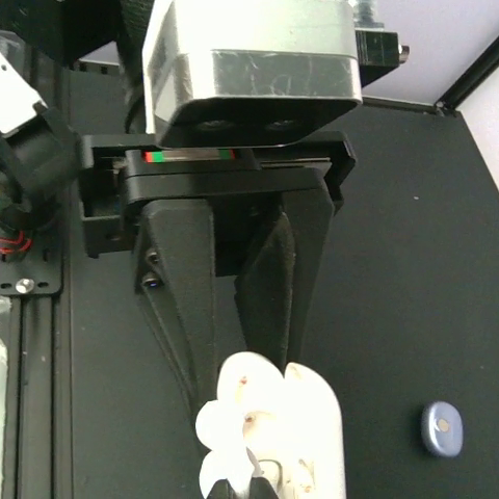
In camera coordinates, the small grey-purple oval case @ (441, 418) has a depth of 51.8 cm.
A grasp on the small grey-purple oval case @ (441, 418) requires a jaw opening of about 5.0 cm.
